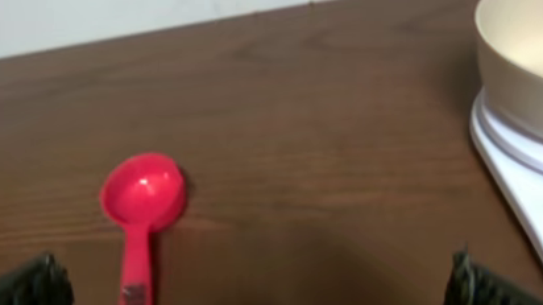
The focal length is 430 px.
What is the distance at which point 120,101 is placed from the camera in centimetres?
48.0

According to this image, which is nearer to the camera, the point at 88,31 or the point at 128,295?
the point at 128,295

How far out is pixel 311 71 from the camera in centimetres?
46.3

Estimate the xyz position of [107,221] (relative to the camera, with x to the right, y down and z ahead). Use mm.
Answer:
(-138, 57, 358)

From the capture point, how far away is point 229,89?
46.4 cm

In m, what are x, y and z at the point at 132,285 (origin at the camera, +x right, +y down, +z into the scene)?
(-0.095, 0.090, 0.292)

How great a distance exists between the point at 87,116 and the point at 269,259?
0.28 metres

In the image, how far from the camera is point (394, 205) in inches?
12.80

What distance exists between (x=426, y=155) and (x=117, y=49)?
0.42m

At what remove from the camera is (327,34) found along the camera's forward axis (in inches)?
20.20

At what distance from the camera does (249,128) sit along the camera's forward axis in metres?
0.41

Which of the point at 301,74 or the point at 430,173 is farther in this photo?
the point at 301,74

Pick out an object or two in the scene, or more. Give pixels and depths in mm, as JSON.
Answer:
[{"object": "scoop", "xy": [139, 244], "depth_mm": 310}]

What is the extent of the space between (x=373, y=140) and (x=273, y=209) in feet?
0.36

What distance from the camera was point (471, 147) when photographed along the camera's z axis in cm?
35.4

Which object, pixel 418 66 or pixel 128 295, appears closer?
pixel 128 295

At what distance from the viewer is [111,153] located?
418 mm

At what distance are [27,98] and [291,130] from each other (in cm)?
34.5
